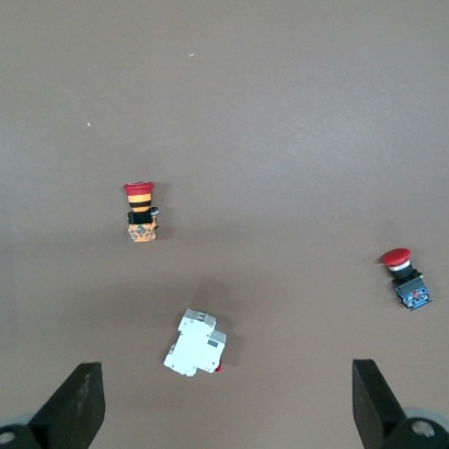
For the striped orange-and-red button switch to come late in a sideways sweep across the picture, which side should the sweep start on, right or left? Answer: right
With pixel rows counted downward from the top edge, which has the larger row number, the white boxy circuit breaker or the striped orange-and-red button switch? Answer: the white boxy circuit breaker
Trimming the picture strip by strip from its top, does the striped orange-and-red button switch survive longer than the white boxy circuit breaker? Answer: no
